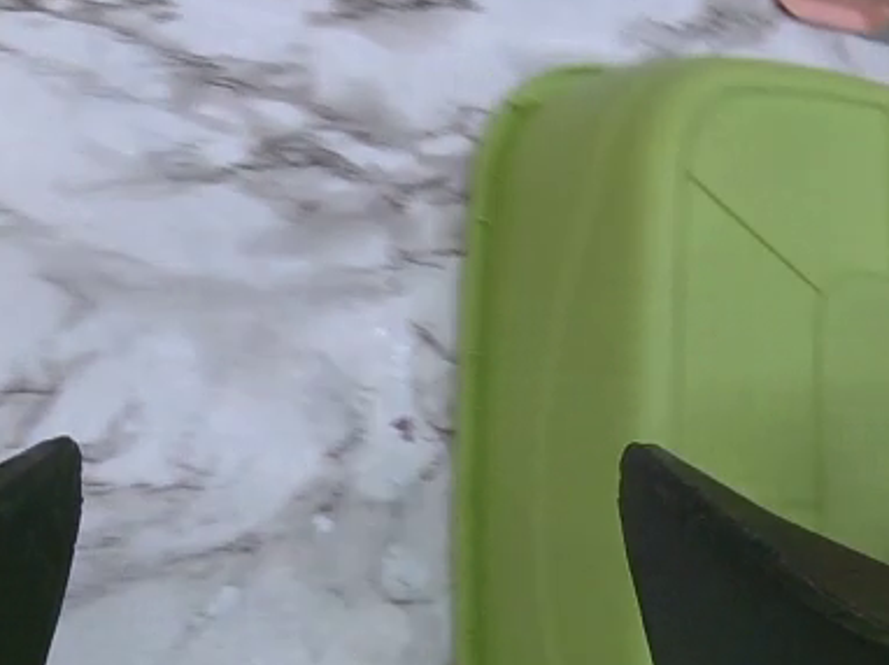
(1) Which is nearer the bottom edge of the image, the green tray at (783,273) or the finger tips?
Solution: The finger tips are closer to the bottom edge than the green tray at (783,273).
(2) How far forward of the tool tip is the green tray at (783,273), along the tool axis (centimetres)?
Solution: Close to 13.7 centimetres.
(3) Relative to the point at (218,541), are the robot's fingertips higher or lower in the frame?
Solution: The robot's fingertips are higher in the frame.
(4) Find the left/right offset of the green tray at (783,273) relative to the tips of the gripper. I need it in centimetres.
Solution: My estimate is 14.1 centimetres right.
